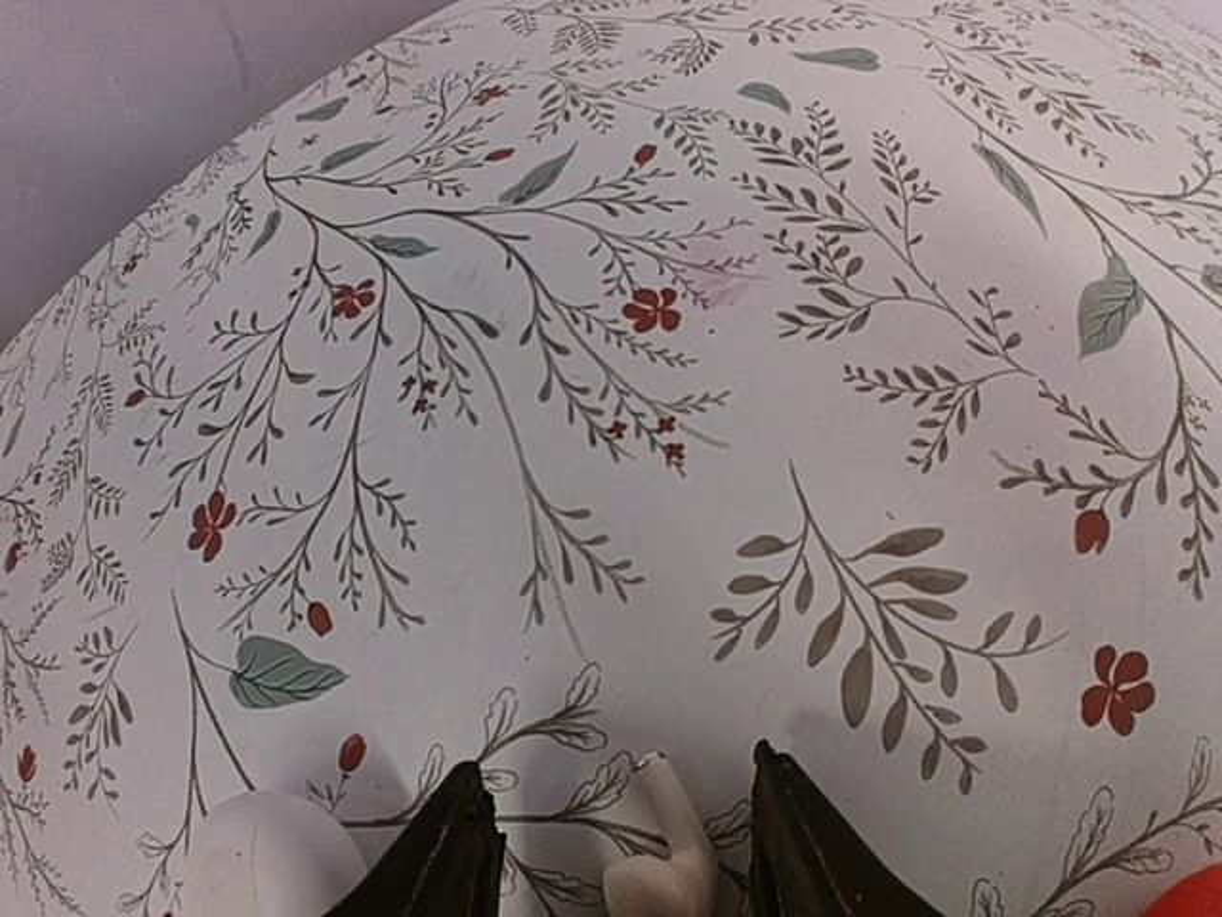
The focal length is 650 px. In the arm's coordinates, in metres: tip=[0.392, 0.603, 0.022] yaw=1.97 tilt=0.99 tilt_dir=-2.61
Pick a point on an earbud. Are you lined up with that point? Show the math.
Earbud: pixel (659, 862)
Where the gripper would land if lowered vertically: (631, 789)
Error right in the image ≈ 0.004 m
Error up in the image ≈ -0.013 m
Image right, in the arm's axes = (cos(yaw), sin(yaw)) = (cos(1.97), sin(1.97)) = (-0.389, 0.921)
Image up, in the arm's axes = (-sin(yaw), cos(yaw)) = (-0.921, -0.389)
Move = error right * image right + error up * image up = 0.004 * (-0.389, 0.921) + (-0.013) * (-0.921, -0.389) = (0.010, 0.009) m
Target = tip + move = (0.392, 0.603) + (0.010, 0.009) = (0.402, 0.612) m
Distance to move = sqrt(0.010^2 + 0.009^2) = 0.013 m
Lined up (within 0.02 m)? 0.013 < 0.02, so yes
